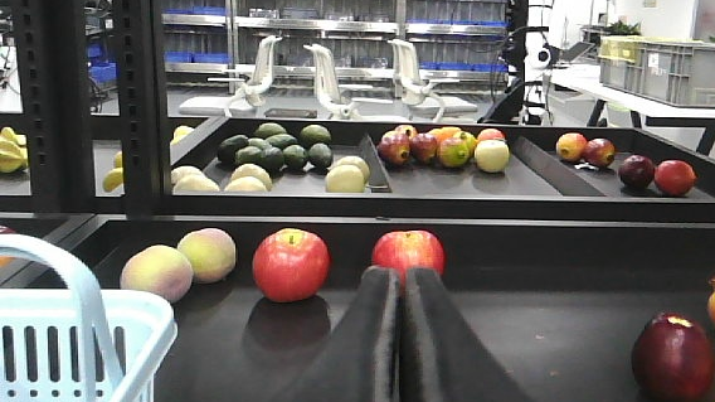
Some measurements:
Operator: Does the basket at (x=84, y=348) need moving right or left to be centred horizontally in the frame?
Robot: right
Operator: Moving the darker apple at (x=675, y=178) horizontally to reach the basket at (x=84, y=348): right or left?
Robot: left
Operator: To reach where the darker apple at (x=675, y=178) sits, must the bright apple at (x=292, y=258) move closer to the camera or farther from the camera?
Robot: farther
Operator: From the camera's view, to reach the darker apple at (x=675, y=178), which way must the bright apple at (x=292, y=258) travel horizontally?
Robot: right
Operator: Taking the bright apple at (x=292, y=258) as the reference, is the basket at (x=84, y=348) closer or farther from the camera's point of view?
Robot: closer
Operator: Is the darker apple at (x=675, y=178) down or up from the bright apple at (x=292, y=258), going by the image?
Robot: up
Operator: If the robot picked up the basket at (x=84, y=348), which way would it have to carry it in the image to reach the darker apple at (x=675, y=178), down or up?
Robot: up
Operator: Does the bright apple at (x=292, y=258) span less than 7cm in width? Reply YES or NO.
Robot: NO
